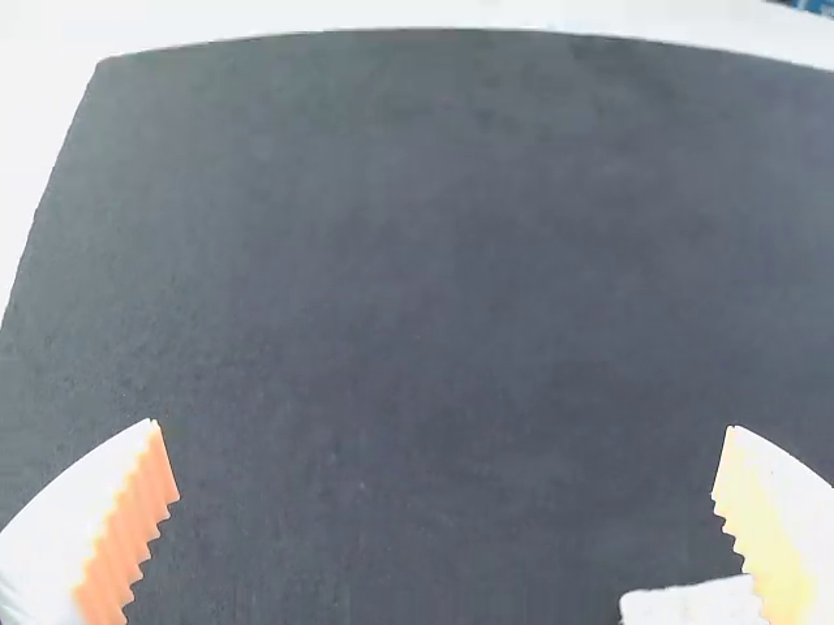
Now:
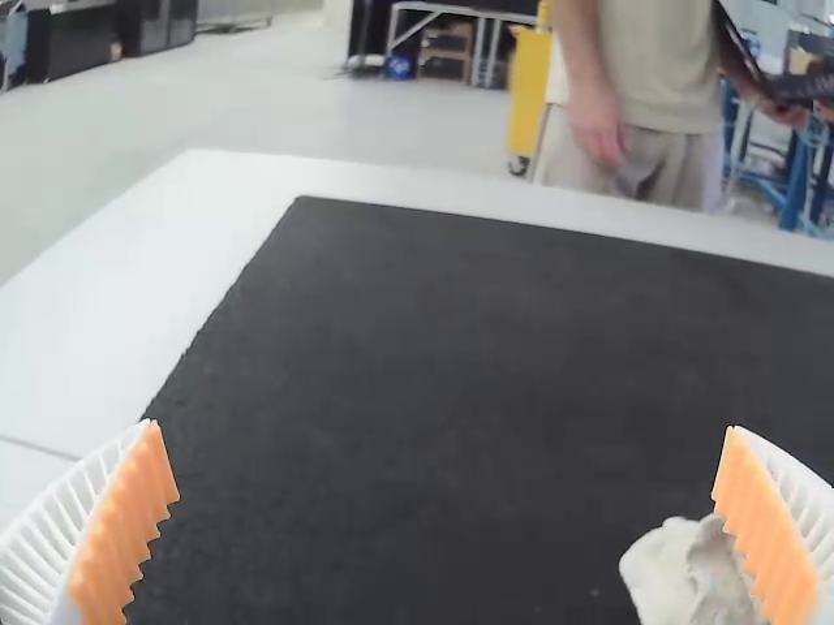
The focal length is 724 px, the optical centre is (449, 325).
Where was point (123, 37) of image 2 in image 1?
out of view
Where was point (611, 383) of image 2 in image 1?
[517, 338]
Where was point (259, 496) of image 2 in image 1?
out of view
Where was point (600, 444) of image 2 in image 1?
[515, 468]
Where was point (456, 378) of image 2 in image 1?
[307, 383]
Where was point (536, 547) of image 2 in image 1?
out of view
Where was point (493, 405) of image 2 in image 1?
[361, 426]
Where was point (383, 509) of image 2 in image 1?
out of view
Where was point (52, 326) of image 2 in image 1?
out of view
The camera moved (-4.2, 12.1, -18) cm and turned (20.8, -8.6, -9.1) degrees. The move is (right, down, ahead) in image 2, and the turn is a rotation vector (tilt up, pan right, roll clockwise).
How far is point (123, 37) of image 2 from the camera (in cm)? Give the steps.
Same point in image 1: out of view, so can't triangulate
Depth by eye ≈ 567.3 cm
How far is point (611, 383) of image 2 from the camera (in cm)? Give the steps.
Same point in image 1: (517, 338)
Lens distortion: small
Without the rotation = (517, 338) rotated by (-20.8, 8.6, 9.1) degrees = (614, 640)
Shift in y = 640 - 383 = 257 px
Pixels from centre = 640 - 325 = 315 px
Depth = (focal length · move down - pixels from centre · move ahead) / shift = (724 · 12.1 - 315 · (-18)) / 257 = (8760.4 - (-5670)) / 257 = 14430.4 / 257 = 56.1 cm
